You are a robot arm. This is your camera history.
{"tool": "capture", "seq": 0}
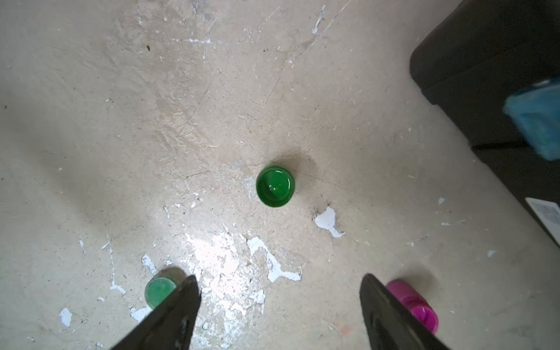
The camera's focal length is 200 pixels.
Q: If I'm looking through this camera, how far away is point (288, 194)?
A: 154 millimetres
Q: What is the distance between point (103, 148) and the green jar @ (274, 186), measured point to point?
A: 167 millimetres
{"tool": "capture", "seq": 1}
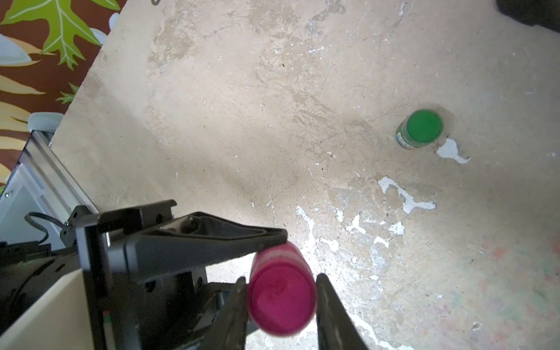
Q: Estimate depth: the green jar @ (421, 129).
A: 195 millimetres
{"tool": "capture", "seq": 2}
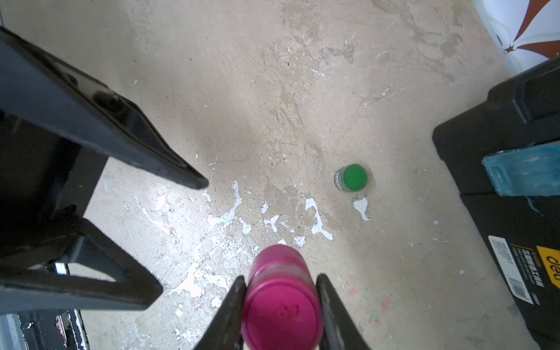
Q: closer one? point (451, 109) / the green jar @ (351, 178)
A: the green jar @ (351, 178)
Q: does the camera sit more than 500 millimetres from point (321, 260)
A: nope
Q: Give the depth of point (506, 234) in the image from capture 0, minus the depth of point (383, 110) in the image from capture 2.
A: -108 millimetres
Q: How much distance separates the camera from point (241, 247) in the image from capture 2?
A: 261 millimetres
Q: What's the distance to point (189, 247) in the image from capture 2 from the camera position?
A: 257 millimetres
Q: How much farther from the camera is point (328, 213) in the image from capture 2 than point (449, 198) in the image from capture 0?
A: 84 millimetres
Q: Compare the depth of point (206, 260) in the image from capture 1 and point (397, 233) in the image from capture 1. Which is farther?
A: point (397, 233) in the image from capture 1
